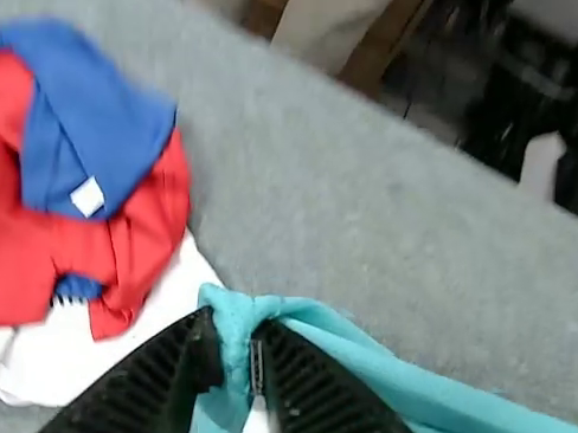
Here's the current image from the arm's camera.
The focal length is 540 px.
The camera is separated from the white shirt seen at (65, 354) by 34.7 centimeters.
Of the two, the blue shirt seen at (82, 123) and pixel (545, 213), the farther is pixel (545, 213).
From the camera's viewpoint, the closer of pixel (143, 383) and pixel (43, 110) is pixel (143, 383).
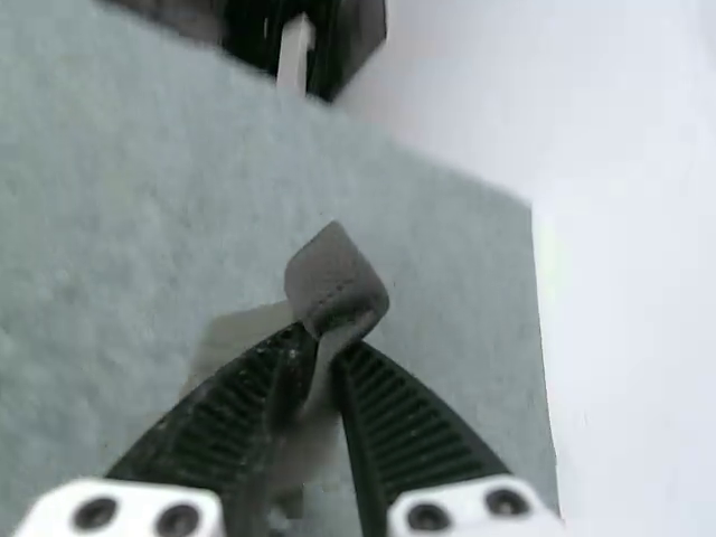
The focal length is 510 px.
The camera is separated from pixel (122, 340) by 35.4 centimeters.
Of the two, pixel (631, 331) and the shirt seen at (336, 285), the farther is pixel (631, 331).
From the camera's viewpoint, the closer of pixel (359, 245) and pixel (113, 87) is pixel (113, 87).
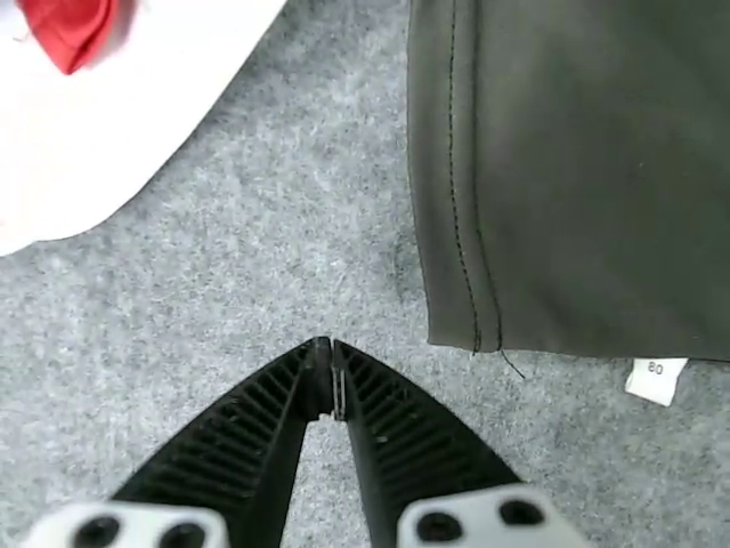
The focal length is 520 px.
The camera is separated from pixel (244, 477) by 8.3 centimeters.
